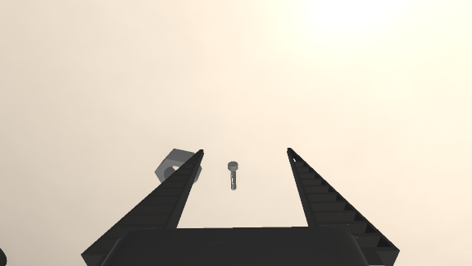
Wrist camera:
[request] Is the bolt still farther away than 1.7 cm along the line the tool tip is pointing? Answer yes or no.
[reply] No
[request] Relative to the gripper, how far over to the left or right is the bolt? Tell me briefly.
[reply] Maybe 1.1 cm left.
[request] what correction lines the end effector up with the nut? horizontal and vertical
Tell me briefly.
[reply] Correction is 5.9 cm left and 0.9 cm down.
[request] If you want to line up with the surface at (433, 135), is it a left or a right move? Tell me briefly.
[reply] Going by the photo, right.
